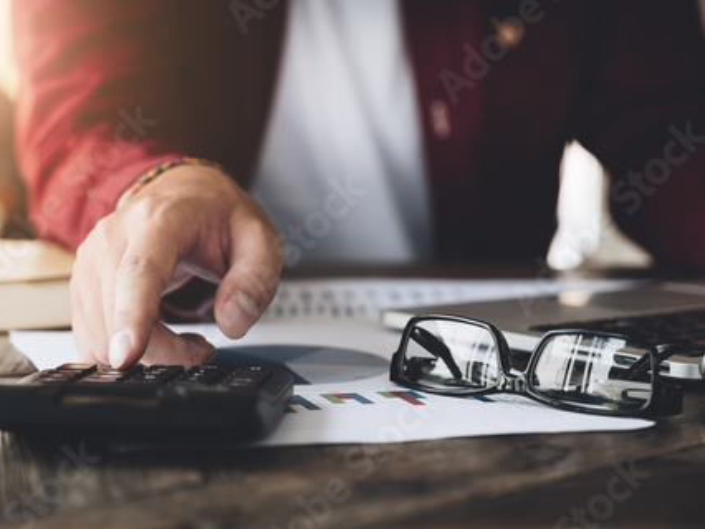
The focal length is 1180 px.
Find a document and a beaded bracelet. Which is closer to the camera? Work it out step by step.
Document: at (363, 364), depth ≈ 61.0 cm
Beaded bracelet: at (163, 169), depth ≈ 68.8 cm
Comparison: 61.0 < 68.8
Closer: document
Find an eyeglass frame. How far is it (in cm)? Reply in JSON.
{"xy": [522, 377], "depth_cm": 53.0}
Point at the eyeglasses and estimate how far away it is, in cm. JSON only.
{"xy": [545, 374], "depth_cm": 52.8}
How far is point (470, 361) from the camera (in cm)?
54.6
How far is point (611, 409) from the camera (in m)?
0.509
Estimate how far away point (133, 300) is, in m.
0.522
